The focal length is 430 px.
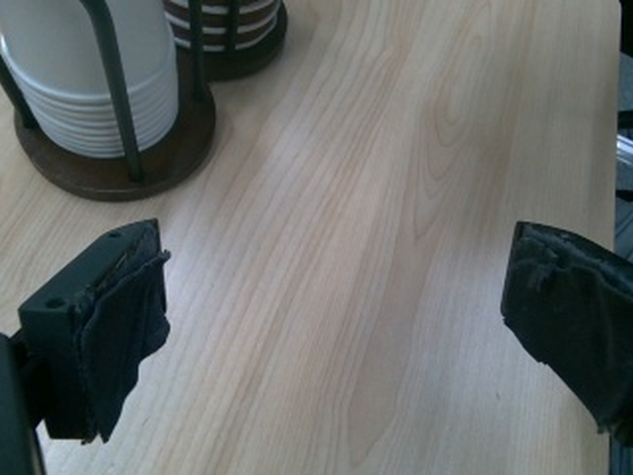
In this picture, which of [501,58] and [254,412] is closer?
[254,412]

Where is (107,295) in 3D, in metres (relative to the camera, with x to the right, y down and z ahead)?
(-0.036, 0.010, 0.071)

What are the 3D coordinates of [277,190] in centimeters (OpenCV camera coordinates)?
(-2.3, -2.7, 25.0)

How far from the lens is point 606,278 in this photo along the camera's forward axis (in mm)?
78

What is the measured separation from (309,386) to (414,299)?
7.6cm

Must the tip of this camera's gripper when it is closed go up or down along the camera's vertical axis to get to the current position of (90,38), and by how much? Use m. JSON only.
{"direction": "up", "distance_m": 0.085}

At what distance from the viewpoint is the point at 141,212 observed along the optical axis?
8.86 inches

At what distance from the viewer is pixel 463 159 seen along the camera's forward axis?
0.293 meters

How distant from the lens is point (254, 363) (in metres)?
0.206

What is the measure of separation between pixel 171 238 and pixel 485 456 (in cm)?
19.2

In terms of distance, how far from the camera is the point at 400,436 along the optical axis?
208 millimetres

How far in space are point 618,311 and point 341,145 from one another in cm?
21.5

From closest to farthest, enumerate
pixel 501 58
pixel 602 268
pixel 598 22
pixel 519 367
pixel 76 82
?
pixel 602 268 → pixel 76 82 → pixel 519 367 → pixel 501 58 → pixel 598 22

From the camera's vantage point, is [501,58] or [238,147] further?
[501,58]

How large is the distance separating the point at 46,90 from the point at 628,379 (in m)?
0.215

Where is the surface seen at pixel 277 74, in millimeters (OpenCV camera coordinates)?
(-26, -110, 288)

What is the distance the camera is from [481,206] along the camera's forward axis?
27.9cm

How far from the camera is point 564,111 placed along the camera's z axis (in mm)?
337

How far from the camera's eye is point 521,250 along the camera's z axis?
9.8cm

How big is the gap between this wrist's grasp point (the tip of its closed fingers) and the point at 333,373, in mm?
116

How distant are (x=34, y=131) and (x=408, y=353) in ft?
0.748

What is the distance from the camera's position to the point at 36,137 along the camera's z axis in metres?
0.215

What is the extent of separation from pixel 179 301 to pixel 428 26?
0.938 ft

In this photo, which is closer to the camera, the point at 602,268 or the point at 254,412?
the point at 602,268

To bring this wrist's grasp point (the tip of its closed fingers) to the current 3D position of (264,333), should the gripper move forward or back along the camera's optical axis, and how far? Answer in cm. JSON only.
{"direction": "forward", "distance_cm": 9.9}

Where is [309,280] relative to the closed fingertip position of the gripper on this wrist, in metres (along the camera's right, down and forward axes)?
(-0.007, 0.015, 0.117)

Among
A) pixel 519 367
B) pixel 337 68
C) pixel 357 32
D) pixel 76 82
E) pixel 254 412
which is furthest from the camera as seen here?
pixel 357 32
